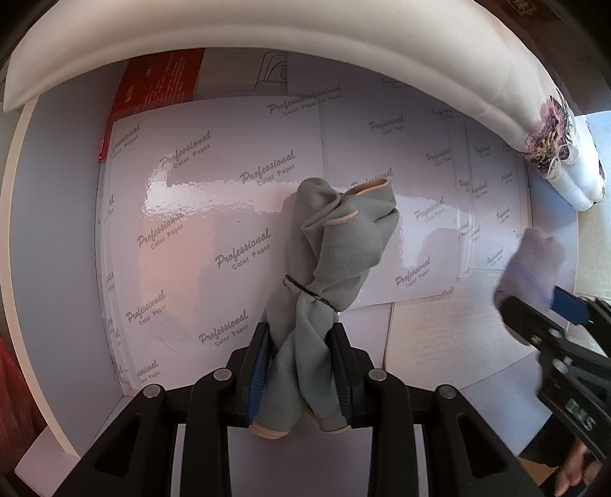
Q1. how far between the surface at <448, 248> and the surface at <366, 74>
Give it in centimetres. Just the number.
A1. 13.8

Q2. Who is nearer to the camera, the surface at <322, 358> or the surface at <448, 248>?
A2. surface at <322, 358>

Q3. Find the distance between the surface at <404, 279> and the camera. Give it in centimetres. Just the number.
A3. 14.0

Q4. From where this photo was taken, how far away is the surface at <492, 259>? Give it in centimetres. Just the number.
A4. 15.7

Q5. Along the optical axis, what's the offset from the surface at <158, 207> to the surface at <366, 74>? Give it in centimetres. Just the number.
A5. 2.2

Q6. What's the spatial distance between the surface at <362, 88> and the surface at <404, 279>? Give it in centimetres. Just the number.
A6. 13.1

Q7. Please report the distance between the lens and the surface at <362, 88>. Give it in centimetres. Just the number.
A7. 13.4

